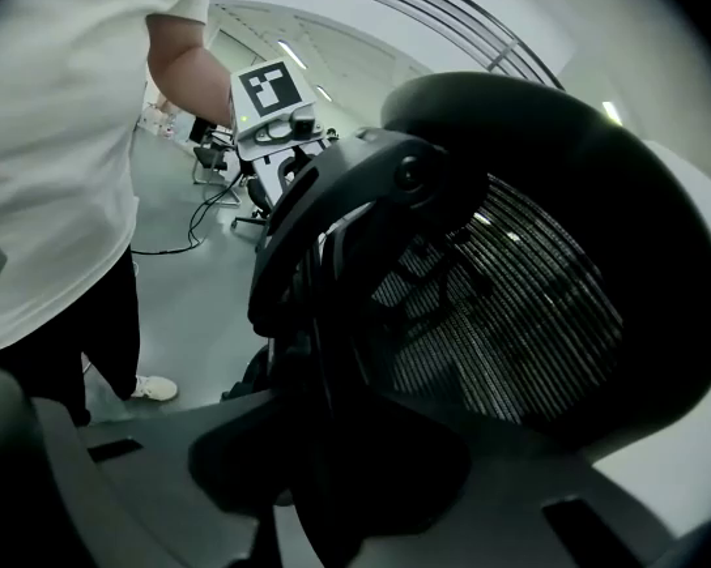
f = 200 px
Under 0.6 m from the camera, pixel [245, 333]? No
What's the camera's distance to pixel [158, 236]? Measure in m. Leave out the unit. 1.05
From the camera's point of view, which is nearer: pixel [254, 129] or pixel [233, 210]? pixel [254, 129]
